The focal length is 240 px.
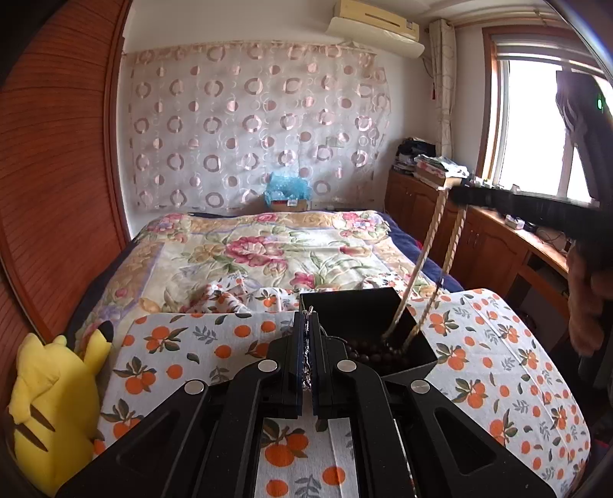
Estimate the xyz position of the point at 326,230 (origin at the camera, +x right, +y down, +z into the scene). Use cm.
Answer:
(11.2, -15.9, 124.9)

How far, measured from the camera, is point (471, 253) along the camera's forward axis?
1263mm

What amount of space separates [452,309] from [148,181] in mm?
2178

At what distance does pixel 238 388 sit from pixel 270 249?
1.001m

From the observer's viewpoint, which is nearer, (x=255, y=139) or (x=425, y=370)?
(x=425, y=370)

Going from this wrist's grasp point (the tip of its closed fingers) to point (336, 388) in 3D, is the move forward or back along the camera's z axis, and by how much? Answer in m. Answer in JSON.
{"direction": "back", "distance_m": 0.061}

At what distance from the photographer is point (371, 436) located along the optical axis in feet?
0.147

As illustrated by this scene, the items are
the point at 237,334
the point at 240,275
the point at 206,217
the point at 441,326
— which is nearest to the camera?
the point at 237,334

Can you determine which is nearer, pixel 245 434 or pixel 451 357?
pixel 245 434

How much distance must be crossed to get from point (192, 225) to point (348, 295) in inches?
44.28

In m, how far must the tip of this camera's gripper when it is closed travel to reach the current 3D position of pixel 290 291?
0.670

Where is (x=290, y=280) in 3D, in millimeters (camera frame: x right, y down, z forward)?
(-57, 73, 850)

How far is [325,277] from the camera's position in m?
0.885

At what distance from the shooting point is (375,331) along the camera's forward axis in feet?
0.967

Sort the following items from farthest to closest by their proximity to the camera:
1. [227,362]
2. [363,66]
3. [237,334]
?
[363,66] → [237,334] → [227,362]

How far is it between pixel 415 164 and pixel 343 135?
673 mm

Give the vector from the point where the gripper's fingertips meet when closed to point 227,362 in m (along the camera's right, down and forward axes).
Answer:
(-0.092, 0.086, 0.118)

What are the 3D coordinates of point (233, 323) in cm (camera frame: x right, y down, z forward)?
(-9.8, 8.5, 30.1)

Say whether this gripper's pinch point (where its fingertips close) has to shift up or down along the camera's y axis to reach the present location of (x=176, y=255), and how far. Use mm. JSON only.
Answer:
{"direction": "up", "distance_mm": 59}

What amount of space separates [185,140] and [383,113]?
67.29 inches

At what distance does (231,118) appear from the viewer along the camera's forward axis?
1548 millimetres

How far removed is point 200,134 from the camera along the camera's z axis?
1548mm

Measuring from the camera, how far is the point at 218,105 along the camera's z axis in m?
1.459

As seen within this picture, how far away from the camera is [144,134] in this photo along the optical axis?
1.392 metres

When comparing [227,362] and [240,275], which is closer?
[227,362]

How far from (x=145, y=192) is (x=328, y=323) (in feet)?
6.836

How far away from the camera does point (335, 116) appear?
5.577 ft
